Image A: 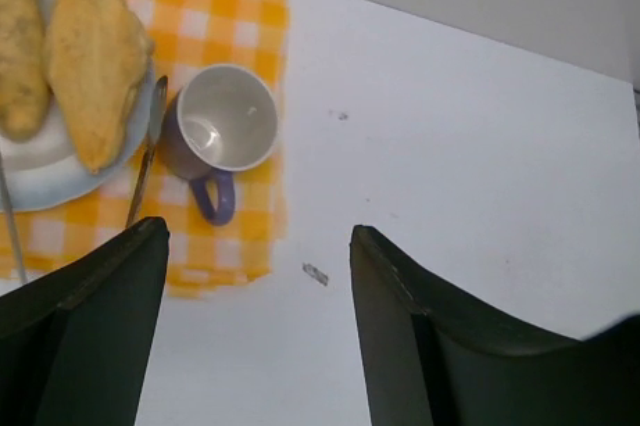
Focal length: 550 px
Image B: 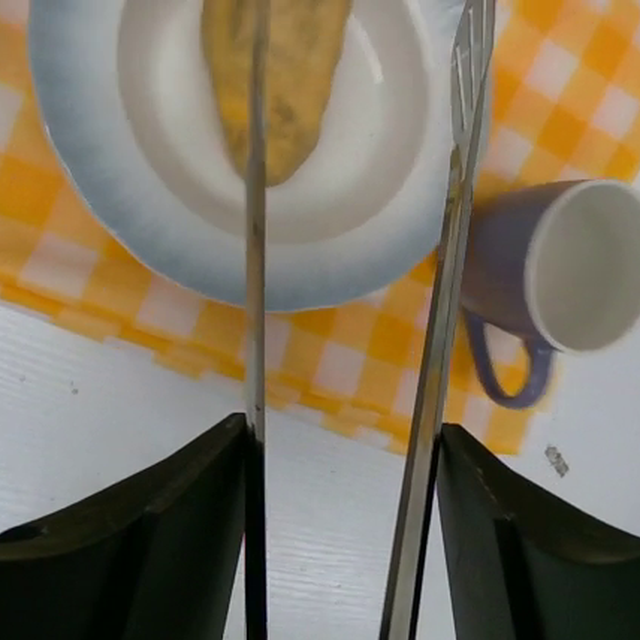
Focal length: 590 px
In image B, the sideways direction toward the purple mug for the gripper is right.
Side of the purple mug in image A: left.
